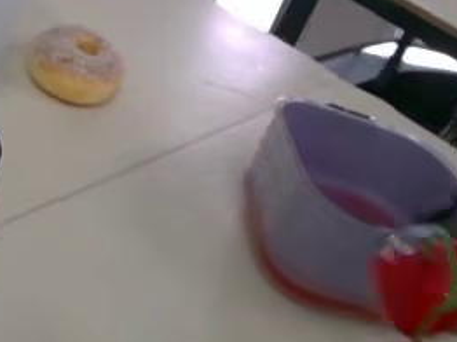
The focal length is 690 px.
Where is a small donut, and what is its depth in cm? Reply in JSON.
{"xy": [75, 63], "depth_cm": 52.1}
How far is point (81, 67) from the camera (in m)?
0.522
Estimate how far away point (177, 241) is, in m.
0.429
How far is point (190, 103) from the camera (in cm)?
59.9
